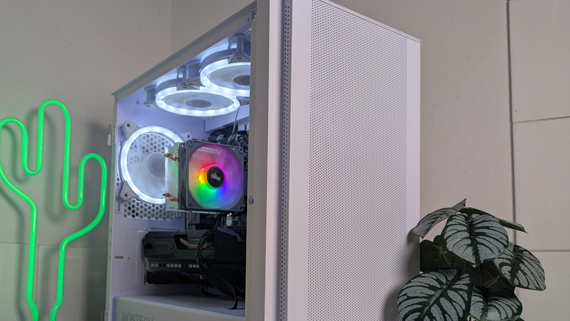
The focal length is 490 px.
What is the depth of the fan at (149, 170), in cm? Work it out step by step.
Endpoints: (152, 125), (142, 218)
Physical span ~ 14.7 cm
Span in pixels = sqrt((152 - 142)**2 + (218 - 125)**2) = 94 px
Depth = focal length * physical span / span in pixels = 490 * 14.7 / 94 = 76.6 cm
